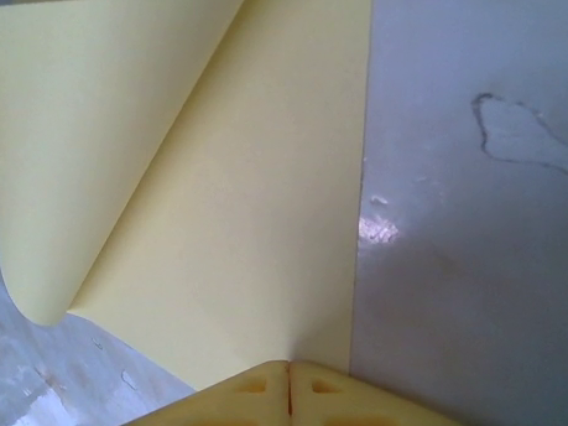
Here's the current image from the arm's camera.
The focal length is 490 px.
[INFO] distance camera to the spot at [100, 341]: 14.4 cm
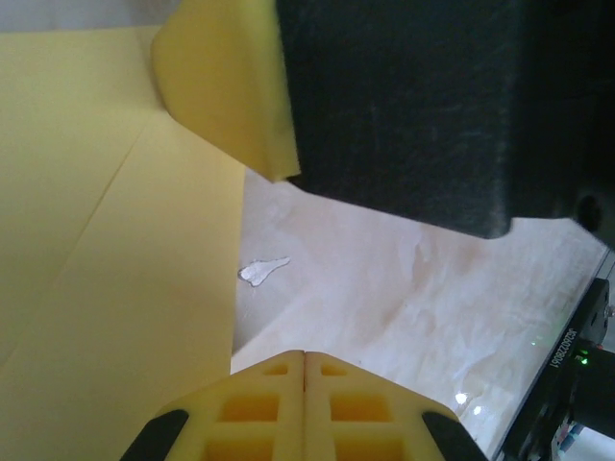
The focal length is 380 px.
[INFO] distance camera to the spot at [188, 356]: 9.4 cm
